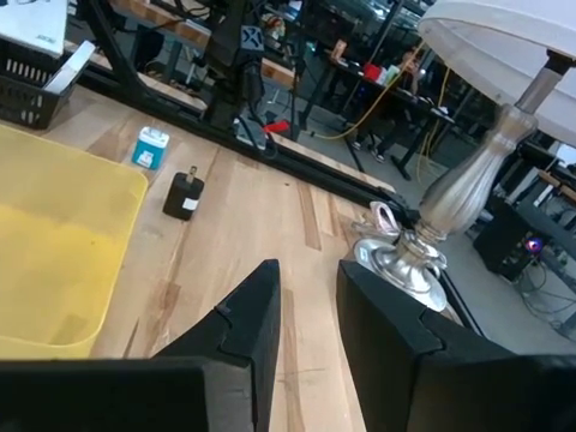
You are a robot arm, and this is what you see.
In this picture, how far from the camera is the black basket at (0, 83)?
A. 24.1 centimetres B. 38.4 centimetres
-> B.
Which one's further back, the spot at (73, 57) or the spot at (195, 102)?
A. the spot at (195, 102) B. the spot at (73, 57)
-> A.
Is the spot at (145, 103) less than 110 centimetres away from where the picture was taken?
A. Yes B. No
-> A.
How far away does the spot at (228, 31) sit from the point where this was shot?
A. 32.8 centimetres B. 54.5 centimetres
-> B.
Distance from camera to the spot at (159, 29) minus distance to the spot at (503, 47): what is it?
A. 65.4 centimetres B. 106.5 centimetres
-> B.
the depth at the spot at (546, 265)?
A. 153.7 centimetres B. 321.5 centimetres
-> B.
